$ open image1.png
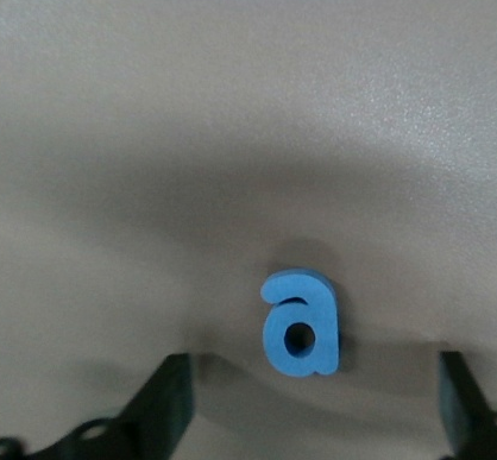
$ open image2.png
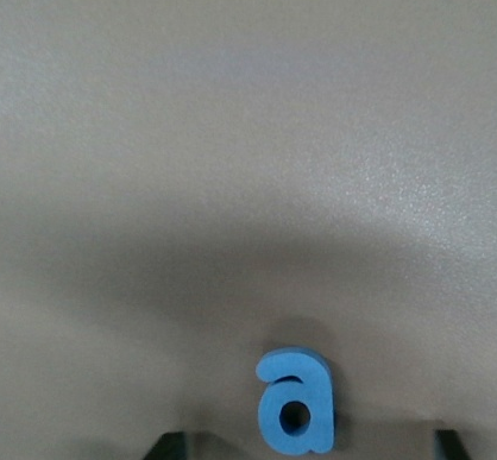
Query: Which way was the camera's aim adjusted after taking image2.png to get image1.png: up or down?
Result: down
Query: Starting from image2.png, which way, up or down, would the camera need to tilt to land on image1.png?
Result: down
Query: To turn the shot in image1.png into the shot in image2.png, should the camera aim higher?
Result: yes
